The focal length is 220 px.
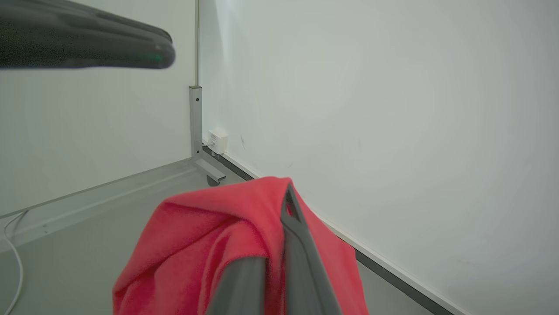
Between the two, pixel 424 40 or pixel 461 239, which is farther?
pixel 461 239

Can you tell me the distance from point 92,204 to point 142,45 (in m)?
0.817

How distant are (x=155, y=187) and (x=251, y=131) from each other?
0.449 meters

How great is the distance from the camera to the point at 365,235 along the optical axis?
2.301 feet

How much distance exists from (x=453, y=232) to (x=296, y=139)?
0.518 m

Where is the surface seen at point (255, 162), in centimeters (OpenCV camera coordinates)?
(-10.2, -5.1, 92.9)

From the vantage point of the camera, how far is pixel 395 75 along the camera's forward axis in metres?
0.497

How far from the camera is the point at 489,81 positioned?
396mm

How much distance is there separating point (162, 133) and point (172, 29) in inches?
13.47

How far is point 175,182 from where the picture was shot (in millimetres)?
916

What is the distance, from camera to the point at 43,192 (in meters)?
0.570

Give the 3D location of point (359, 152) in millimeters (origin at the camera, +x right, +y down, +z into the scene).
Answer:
(234, -64, 619)

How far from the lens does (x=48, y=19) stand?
89 millimetres

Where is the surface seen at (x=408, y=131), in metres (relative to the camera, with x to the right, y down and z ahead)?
(0.319, -0.104, 0.520)

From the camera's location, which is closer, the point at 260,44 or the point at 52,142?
the point at 52,142

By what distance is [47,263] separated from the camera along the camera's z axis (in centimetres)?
54.4

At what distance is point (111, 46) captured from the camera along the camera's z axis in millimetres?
106

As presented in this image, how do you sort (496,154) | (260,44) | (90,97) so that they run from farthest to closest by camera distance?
(260,44) → (90,97) → (496,154)

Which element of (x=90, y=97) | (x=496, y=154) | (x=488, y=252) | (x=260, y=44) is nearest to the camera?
(x=496, y=154)

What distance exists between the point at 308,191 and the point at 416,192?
0.351m

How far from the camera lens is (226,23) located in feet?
2.492

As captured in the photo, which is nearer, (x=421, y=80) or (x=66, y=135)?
(x=421, y=80)

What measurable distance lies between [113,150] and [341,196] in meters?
0.753
